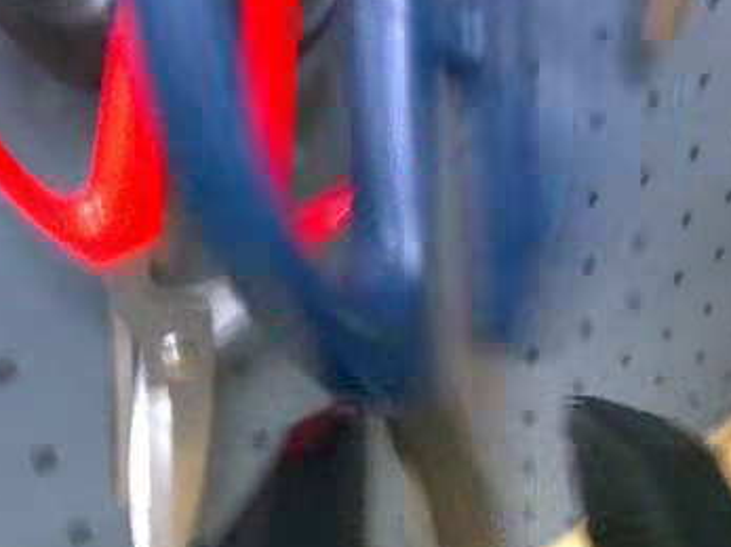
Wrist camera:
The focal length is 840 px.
**Pick the nearer of the spot at pixel (557, 289) and the spot at pixel (475, 11).**
For the spot at pixel (557, 289) versus the spot at pixel (475, 11), closer to the camera is the spot at pixel (475, 11).

**Pick the nearer of the spot at pixel (3, 409) and the spot at pixel (361, 404).**
For the spot at pixel (3, 409) versus the spot at pixel (361, 404), closer to the camera is the spot at pixel (361, 404).

**Pick the nearer of the spot at pixel (721, 381) and the spot at pixel (664, 93).**
For the spot at pixel (721, 381) versus the spot at pixel (664, 93), closer to the camera is the spot at pixel (664, 93).

**distance the spot at pixel (165, 335) and the spot at pixel (664, 93)
Use mm. A rough figure will do.**
The spot at pixel (165, 335) and the spot at pixel (664, 93) sit about 175 mm from each other.

